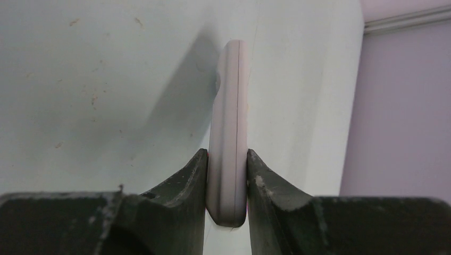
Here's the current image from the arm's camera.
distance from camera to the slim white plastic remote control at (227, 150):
5 inches
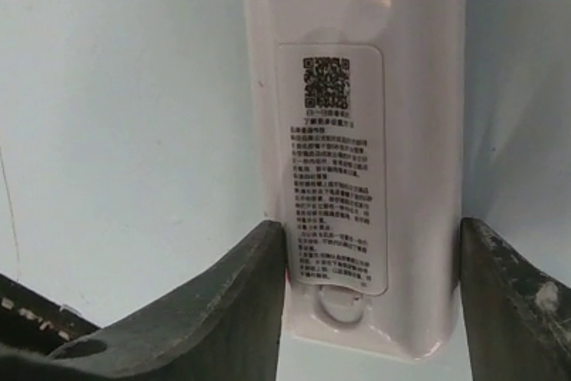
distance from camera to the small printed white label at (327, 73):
5 inches
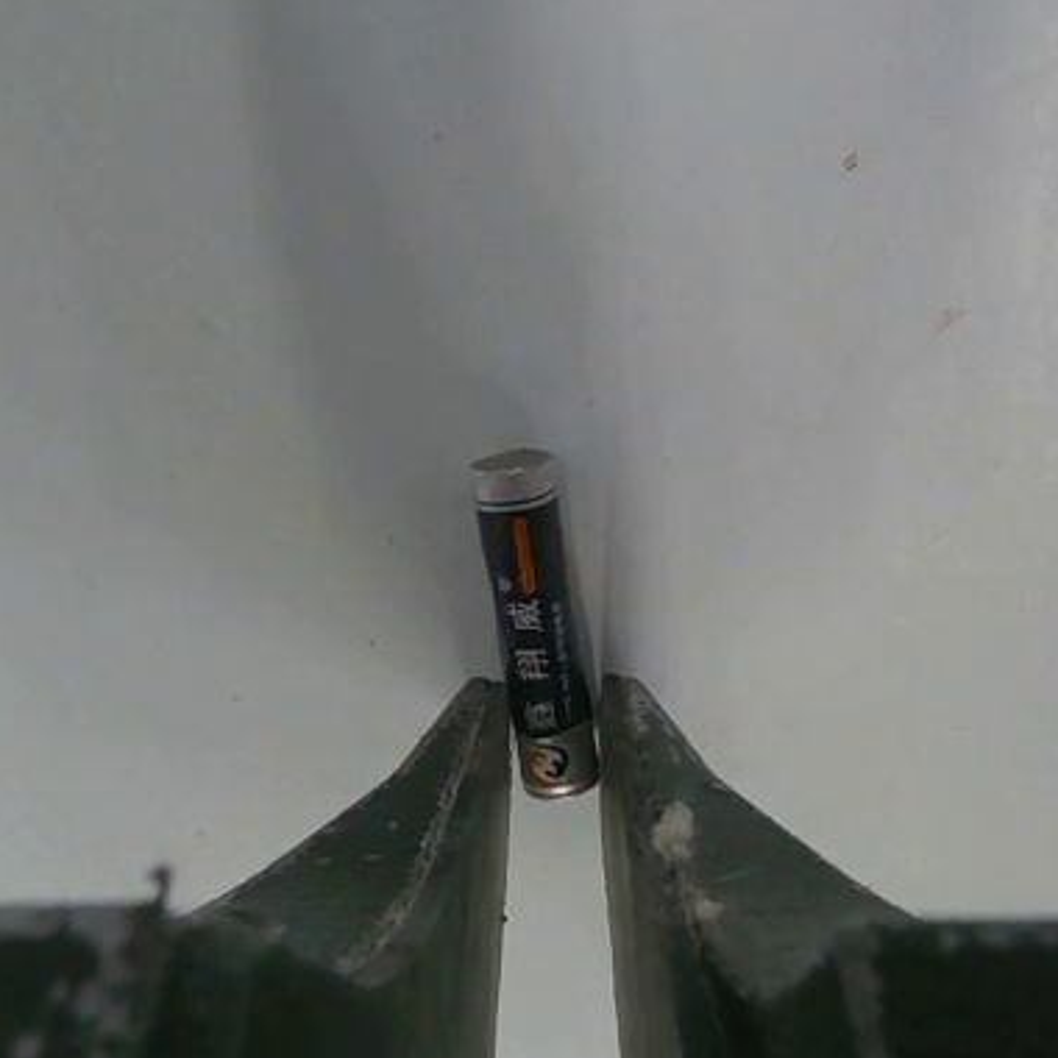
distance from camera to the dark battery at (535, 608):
6 inches
